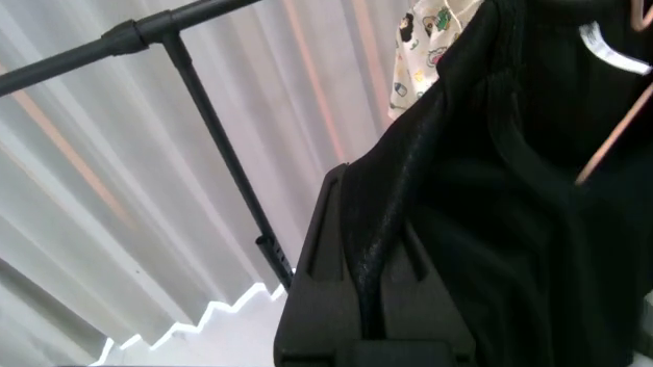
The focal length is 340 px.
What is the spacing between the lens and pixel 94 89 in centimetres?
91.4

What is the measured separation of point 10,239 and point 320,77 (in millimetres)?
1115

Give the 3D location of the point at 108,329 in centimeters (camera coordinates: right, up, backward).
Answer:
(-88.6, -59.4, -134.0)

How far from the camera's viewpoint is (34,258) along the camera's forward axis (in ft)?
3.611

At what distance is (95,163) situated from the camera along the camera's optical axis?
39.93 inches

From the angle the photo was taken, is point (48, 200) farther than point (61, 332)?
No

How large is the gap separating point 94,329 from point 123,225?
556mm

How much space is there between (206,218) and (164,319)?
0.538 m

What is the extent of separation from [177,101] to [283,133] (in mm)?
342

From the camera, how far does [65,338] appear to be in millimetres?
1277

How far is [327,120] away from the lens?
3.821 feet

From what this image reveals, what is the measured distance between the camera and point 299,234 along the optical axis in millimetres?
1368

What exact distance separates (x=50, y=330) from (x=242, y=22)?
52.06 inches

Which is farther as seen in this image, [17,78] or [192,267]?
[192,267]

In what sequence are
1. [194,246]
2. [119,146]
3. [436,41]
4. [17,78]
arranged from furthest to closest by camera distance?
1. [194,246]
2. [119,146]
3. [436,41]
4. [17,78]

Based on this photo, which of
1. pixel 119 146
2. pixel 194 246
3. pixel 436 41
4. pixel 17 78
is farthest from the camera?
pixel 194 246

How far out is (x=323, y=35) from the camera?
1.024 m

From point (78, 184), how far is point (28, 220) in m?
0.203

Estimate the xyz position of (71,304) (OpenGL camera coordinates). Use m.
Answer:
(-0.956, -0.453, -1.232)

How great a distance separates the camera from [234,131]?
3.572 ft

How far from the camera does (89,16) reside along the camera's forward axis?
82.8cm

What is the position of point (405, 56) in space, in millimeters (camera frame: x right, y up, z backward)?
(163, 262, -697)

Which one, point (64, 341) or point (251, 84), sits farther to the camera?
point (64, 341)
